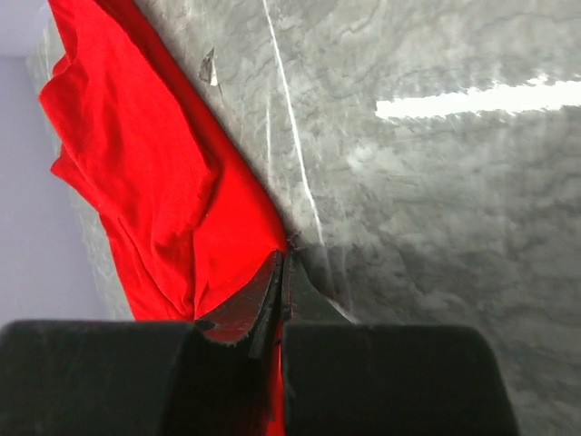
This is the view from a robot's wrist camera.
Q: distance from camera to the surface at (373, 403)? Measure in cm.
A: 3.0 centimeters
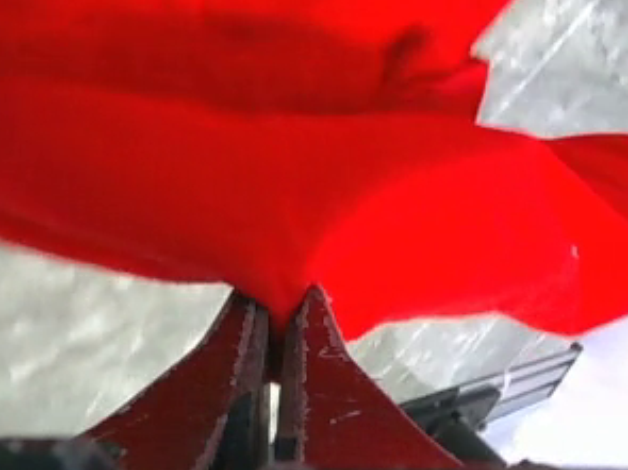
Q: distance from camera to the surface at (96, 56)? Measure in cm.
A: 24.9 centimeters
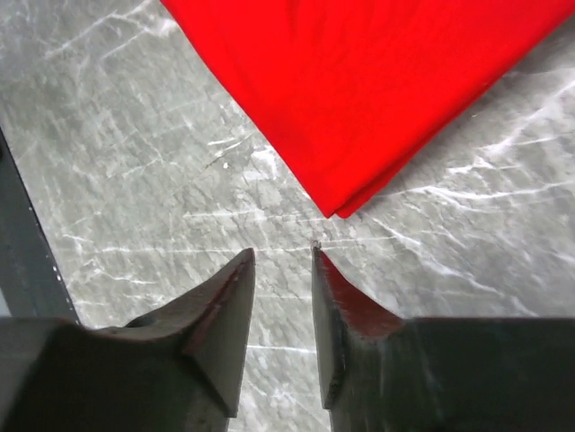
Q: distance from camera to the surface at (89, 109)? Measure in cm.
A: 32.8 centimeters
